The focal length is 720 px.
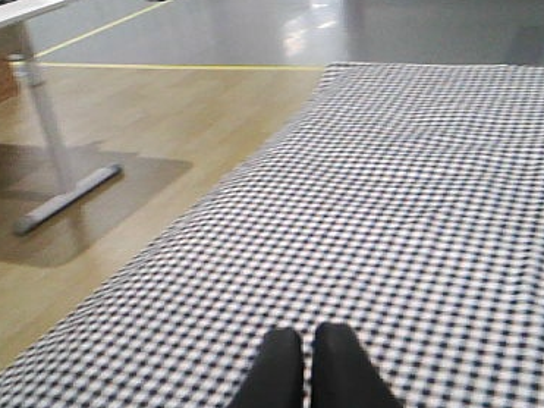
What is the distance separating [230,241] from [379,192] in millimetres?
260

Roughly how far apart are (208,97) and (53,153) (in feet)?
3.48

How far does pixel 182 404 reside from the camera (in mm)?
765

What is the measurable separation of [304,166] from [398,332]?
1.915 feet

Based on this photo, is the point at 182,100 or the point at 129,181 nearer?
the point at 129,181

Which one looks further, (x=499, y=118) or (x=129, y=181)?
(x=129, y=181)

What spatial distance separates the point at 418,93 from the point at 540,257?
2.313 ft

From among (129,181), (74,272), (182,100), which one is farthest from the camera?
(182,100)

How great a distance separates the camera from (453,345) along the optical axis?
2.677ft

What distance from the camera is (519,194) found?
110.7 cm

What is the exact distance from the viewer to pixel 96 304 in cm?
96.3

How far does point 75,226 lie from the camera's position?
7.846 feet

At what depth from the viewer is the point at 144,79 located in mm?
3811

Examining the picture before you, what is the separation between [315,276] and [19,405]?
39.4cm

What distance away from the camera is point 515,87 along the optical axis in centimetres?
153.2

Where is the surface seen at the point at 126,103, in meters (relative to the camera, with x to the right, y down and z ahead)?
(-0.689, -0.477, 3.490)

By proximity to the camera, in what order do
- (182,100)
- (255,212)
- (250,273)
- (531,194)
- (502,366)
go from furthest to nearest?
(182,100)
(255,212)
(531,194)
(250,273)
(502,366)

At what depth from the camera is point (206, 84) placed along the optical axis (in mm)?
3601

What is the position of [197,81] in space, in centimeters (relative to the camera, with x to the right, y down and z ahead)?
(-37.4, -61.2, 364.7)

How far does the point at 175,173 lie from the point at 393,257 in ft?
5.76

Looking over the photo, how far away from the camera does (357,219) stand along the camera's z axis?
3.648 ft

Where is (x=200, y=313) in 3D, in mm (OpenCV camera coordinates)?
(-86, 132, 883)

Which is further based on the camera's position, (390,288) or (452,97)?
(452,97)
